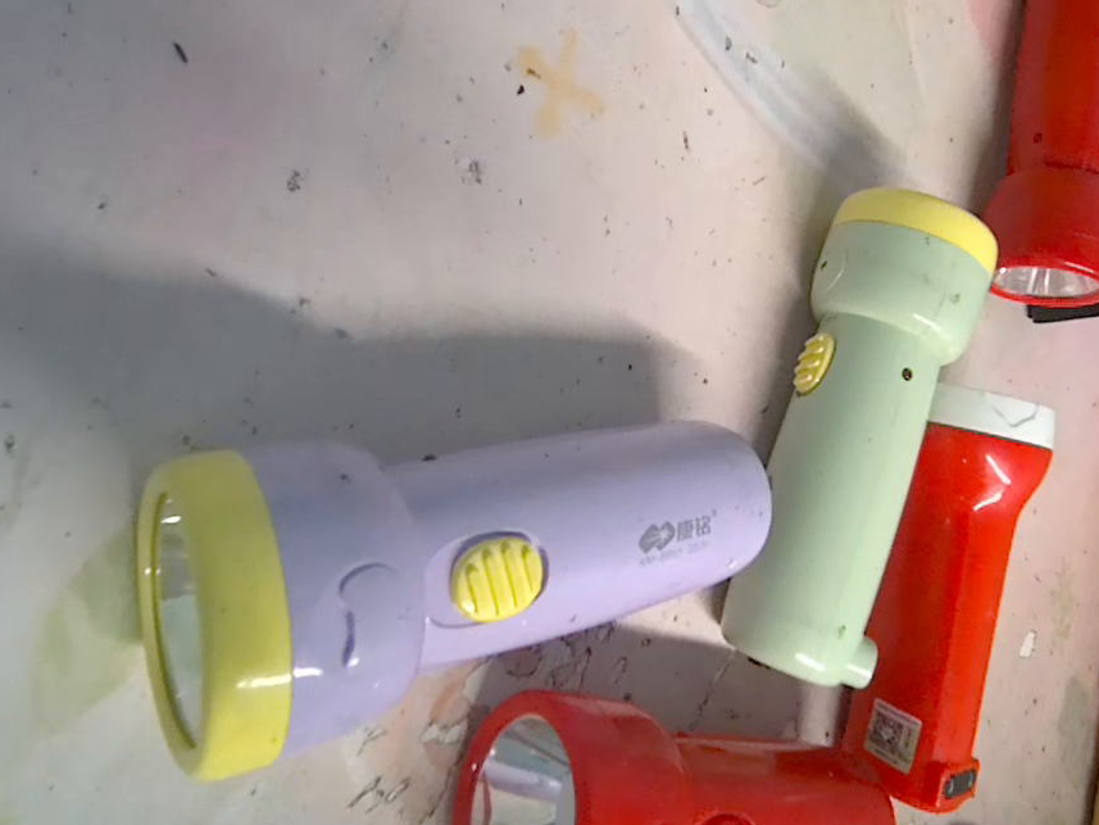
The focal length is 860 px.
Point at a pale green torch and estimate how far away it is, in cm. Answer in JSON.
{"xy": [902, 280], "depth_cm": 22.4}
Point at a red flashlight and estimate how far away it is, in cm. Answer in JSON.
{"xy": [620, 820], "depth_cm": 16.3}
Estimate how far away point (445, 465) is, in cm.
15.3
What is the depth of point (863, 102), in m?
0.267
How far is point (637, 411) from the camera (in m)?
0.216
